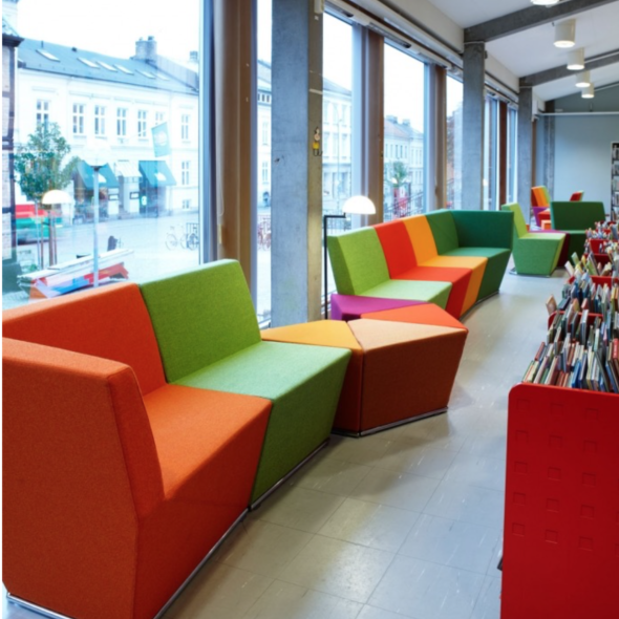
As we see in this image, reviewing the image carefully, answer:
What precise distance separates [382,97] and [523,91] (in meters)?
9.46

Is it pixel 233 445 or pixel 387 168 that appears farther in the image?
pixel 387 168

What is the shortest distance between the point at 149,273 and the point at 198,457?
2.94 meters

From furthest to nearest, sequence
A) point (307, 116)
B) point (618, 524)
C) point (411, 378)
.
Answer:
point (307, 116) → point (411, 378) → point (618, 524)

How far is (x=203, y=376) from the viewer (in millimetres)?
3636

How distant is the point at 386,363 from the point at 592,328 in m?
1.32

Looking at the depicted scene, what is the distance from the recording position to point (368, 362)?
4023 mm

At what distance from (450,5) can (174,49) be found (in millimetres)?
5522

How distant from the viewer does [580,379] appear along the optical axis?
2255 millimetres

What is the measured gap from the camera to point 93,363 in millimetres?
2188

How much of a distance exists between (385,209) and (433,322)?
193 inches

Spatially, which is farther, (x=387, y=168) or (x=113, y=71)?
(x=387, y=168)

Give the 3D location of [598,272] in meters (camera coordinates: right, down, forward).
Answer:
(1.99, -0.26, 5.25)

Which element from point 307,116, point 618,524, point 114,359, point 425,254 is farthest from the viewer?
point 425,254

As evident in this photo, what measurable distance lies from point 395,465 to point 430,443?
383 mm

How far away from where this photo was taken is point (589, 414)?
2.17m

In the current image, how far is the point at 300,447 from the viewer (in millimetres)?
3673

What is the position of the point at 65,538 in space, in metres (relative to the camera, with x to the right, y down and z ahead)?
(-0.76, 0.72, 2.37)

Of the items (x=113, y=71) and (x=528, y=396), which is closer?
(x=528, y=396)

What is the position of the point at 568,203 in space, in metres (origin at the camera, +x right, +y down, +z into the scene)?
(4.26, -1.75, 12.54)

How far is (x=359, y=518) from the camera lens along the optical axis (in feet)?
10.6

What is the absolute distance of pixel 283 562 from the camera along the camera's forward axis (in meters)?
2.87

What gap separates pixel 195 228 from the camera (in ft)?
19.1
